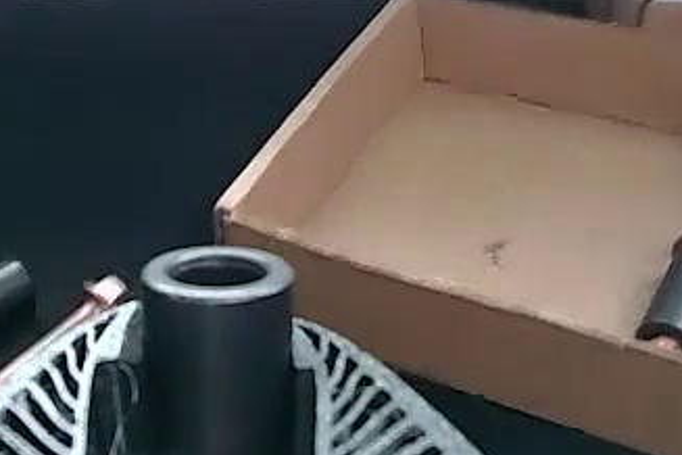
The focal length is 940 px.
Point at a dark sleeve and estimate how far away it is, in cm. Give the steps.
Pixel: (213, 401)
Edge pixels: (142, 405), (292, 402)
Apparent size = √((292 - 142)² + (405 - 402)²) = 150 px
Actual size ≈ 1.9 cm
Distance from the camera = focal length · actual size / apparent size = 940 · 1.9 / 150 = 11.9 cm
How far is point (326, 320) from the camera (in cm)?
27.0
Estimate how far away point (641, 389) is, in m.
0.23
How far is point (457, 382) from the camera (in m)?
0.26
